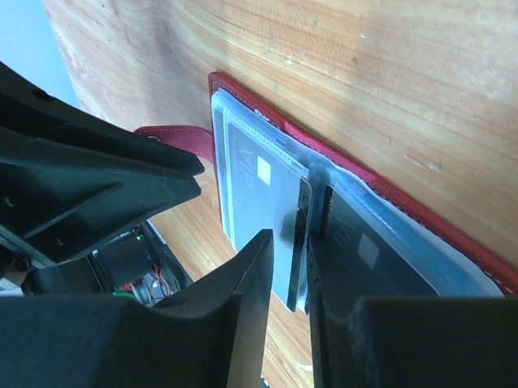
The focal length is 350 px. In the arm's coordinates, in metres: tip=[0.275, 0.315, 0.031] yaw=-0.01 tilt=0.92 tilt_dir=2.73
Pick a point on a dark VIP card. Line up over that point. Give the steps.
Dark VIP card: at (356, 246)
Spot straight below the gripper: (291, 235)
Error right in the picture: about 0.034 m
Error up in the picture: about 0.015 m, after correcting for the viewing angle (in raw pixels, the point is below the landing spot)
Picture right, in the arm's axes = (cos(yaw), sin(yaw)) = (cos(-0.01), sin(-0.01)) = (1.000, -0.010)
Picture up, in the arm's axes = (-sin(yaw), cos(yaw)) = (0.010, 1.000)
Move = error right * picture right + error up * picture up = 0.034 * (1.000, -0.010) + 0.015 * (0.010, 1.000) = (0.034, 0.015) m
Goal = tip + move = (0.275, 0.315) + (0.034, 0.015) = (0.309, 0.330) m
Distance to move = sqrt(0.034^2 + 0.015^2) = 0.037 m
Lined up already (within 0.02 m)? 0.037 >= 0.02, so no
